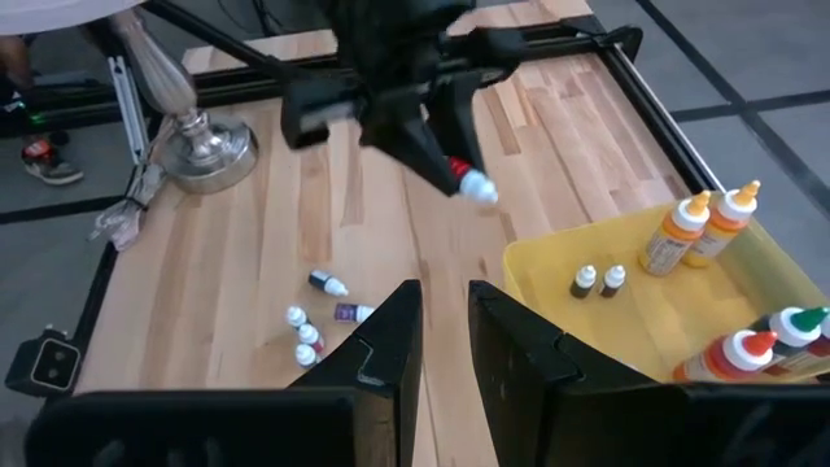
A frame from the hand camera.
A grasp on the small bottle at (678, 232) requires a jaw opening of about 3.3 cm.
From where the picture was taken, the yellow tray is about 42.7 cm away.
The range from the camera to the small bottle at (678, 232) is 39.8 cm.
The vector from the small bottle at (678, 232) to the yellow tray at (652, 324) has a length of 9.9 cm.
